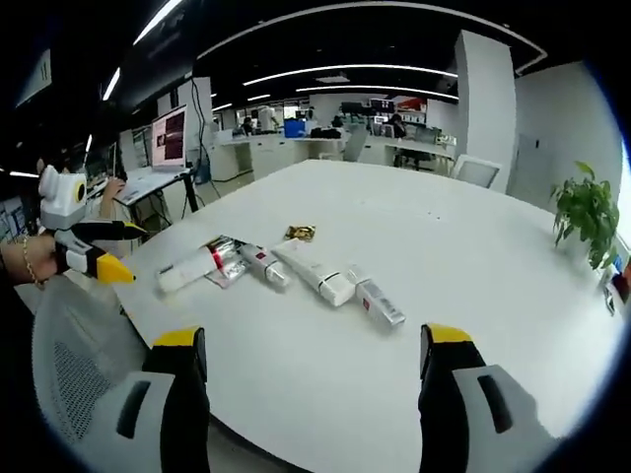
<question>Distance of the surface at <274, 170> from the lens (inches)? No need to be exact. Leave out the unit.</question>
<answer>114</answer>
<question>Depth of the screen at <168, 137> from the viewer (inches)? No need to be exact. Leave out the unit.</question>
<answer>23</answer>
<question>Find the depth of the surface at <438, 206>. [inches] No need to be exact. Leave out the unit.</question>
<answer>23</answer>
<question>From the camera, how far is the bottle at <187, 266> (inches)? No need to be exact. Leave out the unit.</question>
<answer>13</answer>
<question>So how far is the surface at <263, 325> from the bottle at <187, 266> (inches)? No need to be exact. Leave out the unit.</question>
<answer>7</answer>
